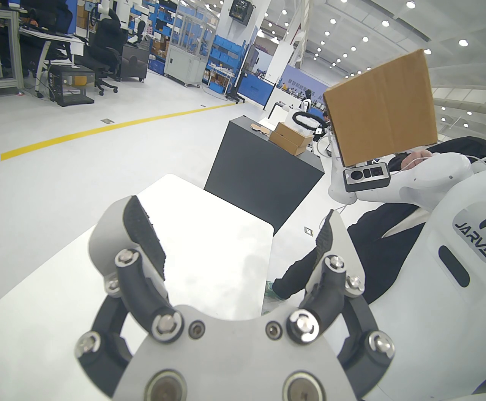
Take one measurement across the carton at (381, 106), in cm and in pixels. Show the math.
Physical size ≈ 7.7 cm
Endpoints: (372, 69), (394, 153)
Size in pixels = √((394 − 372)² + (153 − 69)²) = 87 px
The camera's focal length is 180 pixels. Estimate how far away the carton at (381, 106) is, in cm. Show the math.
Distance from the camera = focal length × physical size ÷ size in pixels = 180 × 7.7 ÷ 87 = 15.9 cm
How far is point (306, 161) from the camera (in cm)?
119.9
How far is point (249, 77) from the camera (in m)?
5.972
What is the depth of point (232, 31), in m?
5.351
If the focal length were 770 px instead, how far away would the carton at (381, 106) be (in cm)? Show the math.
Distance from the camera = focal length × physical size ÷ size in pixels = 770 × 7.7 ÷ 87 = 68.1 cm
